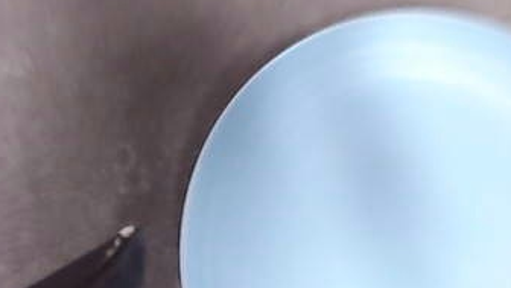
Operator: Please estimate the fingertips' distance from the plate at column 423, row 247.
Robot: 6.3 inches
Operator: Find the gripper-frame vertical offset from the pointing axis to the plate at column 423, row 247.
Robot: 3.2 inches down
